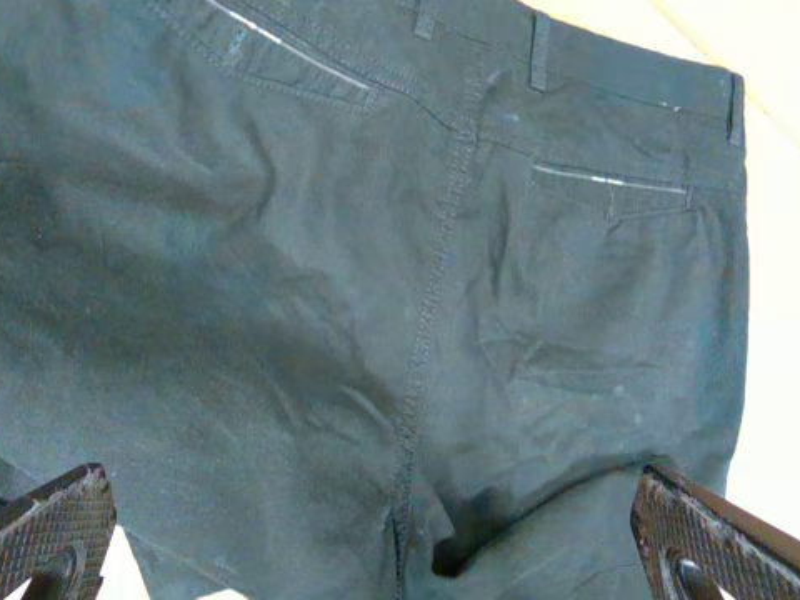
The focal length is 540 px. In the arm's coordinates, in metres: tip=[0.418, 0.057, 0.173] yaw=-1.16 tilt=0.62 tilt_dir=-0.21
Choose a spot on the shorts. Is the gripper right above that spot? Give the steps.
Shorts: pixel (342, 285)
Going straight down, the gripper lands at: (233, 383)
Offset right in the picture ≈ 0.056 m
Offset up in the picture ≈ 0.050 m
Picture right, in the arm's axes = (cos(yaw), sin(yaw)) = (cos(-1.16), sin(-1.16)) = (0.399, -0.917)
Picture up, in the arm's axes = (-sin(yaw), cos(yaw)) = (0.917, 0.399)
Move = offset right × picture right + offset up × picture up = 0.056 × (0.399, -0.917) + 0.050 × (0.917, 0.399) = (0.068, -0.031) m
New position = tip + move = (0.418, 0.057) + (0.068, -0.031) = (0.486, 0.026) m
Distance to move = √(0.068² + (-0.031)²) = 0.075 m
Lined up (within 0.02 m)? 0.075 ≥ 0.02, so no
